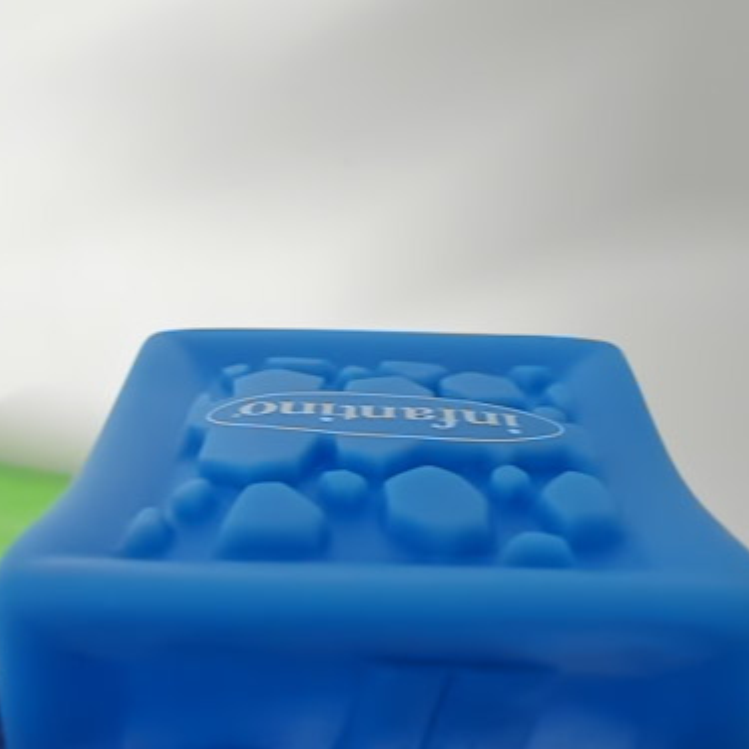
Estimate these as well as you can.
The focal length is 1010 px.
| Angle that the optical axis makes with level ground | 69 deg |
